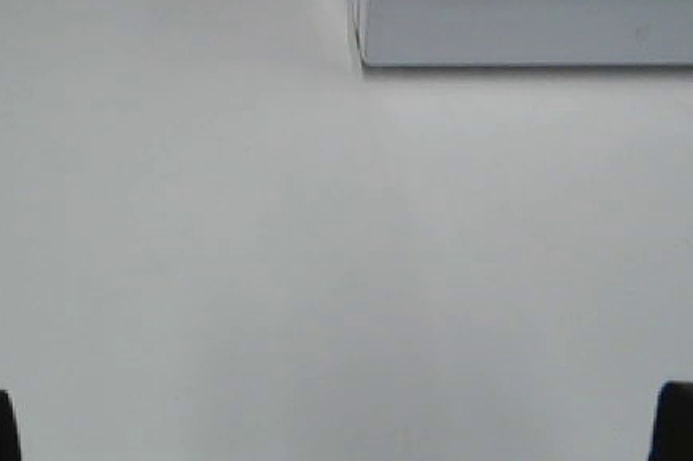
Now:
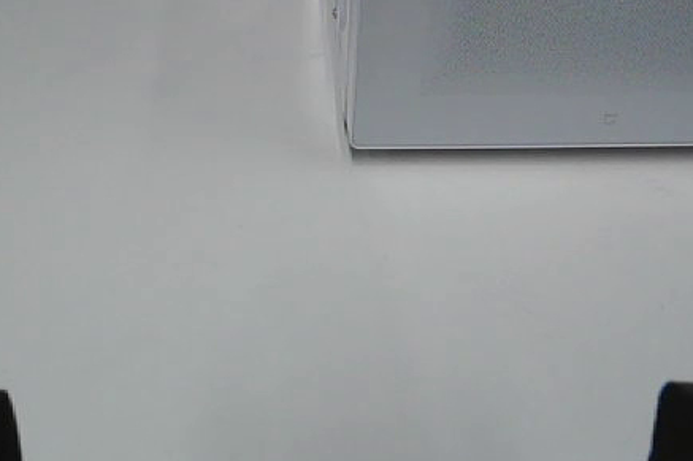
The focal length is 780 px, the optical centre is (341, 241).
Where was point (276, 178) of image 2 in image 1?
[282, 94]
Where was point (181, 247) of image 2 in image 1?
[182, 170]
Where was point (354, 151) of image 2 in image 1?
[366, 67]
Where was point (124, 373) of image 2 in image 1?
[125, 304]
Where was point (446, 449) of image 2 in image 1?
[459, 387]
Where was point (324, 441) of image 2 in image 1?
[333, 378]
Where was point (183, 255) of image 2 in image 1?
[184, 178]
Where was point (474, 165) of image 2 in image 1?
[495, 81]
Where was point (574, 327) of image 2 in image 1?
[596, 259]
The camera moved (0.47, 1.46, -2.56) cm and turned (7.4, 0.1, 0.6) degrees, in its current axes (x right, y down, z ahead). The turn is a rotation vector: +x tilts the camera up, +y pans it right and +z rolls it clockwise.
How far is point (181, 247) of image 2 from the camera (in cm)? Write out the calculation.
In image 1: (182, 170)
Lens distortion: small
Corrected for the turn = (182, 170) rotated by (-7.4, -0.1, -0.6) degrees = (181, 273)
Disparity in y = 273 - 247 = 26 px
Pixels from centre = 273 - 241 = 32 px
Depth = (focal length * move down - pixels from centre * move ahead) / disparity = (780 * 1.46 - 32 * (-2.56)) / 26 = (1138.8 - (-81.92)) / 26 = 1220.72 / 26 = 47.0 cm
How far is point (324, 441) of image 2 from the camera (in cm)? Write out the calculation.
In image 1: (333, 378)
Lens distortion: small
Corrected for the turn = (333, 378) rotated by (-7.4, -0.1, -0.6) degrees = (333, 485)
Disparity in y = 485 - 441 = 44 px
Pixels from centre = 485 - 241 = 244 px
Depth = (focal length * move down - pixels from centre * move ahead) / disparity = (780 * 1.46 - 244 * (-2.56)) / 44 = (1138.8 - (-624.64)) / 44 = 1763.44 / 44 = 40.1 cm
